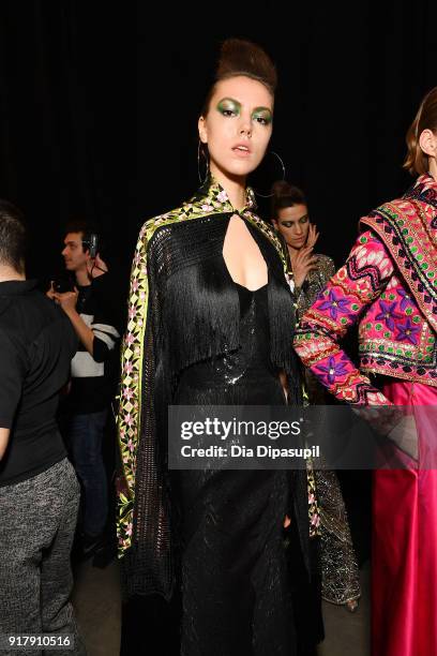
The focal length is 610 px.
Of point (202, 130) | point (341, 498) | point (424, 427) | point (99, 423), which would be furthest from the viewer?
point (99, 423)

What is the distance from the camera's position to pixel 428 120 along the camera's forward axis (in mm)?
1280

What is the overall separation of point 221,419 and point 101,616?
136 centimetres

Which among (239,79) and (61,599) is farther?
(61,599)

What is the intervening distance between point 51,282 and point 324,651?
1.69 metres

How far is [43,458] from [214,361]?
1.80 ft

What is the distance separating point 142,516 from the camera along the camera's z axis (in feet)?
4.52

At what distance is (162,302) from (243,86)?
529 millimetres

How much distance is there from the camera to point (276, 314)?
1.41 metres

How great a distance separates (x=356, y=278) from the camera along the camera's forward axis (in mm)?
1228

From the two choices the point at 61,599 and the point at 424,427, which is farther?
the point at 61,599

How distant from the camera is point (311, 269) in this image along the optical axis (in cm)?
231

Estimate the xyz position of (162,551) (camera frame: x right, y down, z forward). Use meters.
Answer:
(-0.13, 0.50, 1.38)

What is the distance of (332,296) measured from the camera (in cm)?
125

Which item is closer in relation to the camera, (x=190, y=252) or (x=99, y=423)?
(x=190, y=252)

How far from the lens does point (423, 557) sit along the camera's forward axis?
122 cm

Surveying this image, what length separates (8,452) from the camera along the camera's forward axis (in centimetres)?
150

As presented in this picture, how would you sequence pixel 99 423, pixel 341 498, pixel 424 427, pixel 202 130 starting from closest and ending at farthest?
1. pixel 424 427
2. pixel 202 130
3. pixel 341 498
4. pixel 99 423

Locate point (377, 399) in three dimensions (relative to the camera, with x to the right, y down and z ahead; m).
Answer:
(0.32, 0.14, 1.21)

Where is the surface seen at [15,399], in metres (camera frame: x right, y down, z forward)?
(-0.47, 0.16, 1.42)

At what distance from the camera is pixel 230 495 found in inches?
53.9

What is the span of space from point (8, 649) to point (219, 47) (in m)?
1.55

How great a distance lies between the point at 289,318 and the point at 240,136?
431mm
